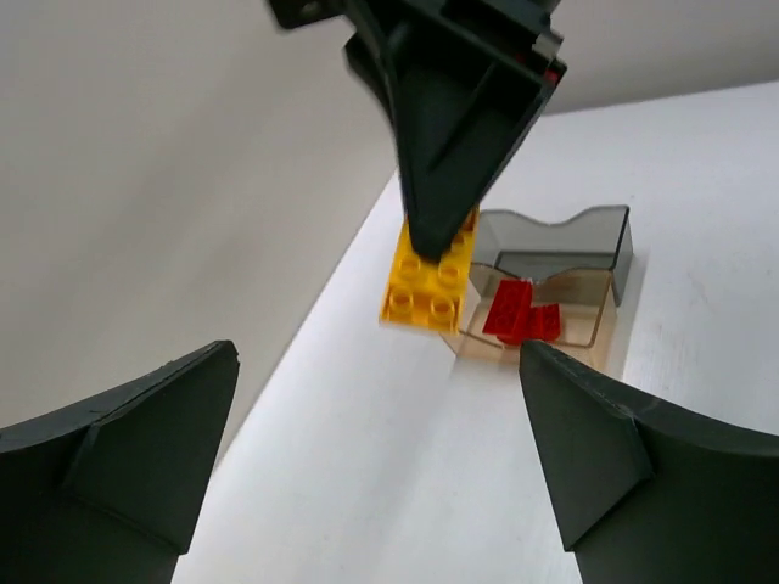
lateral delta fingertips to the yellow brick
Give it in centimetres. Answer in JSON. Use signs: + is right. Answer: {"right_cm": 1.9}
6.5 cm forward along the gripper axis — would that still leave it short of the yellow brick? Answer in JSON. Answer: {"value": false}
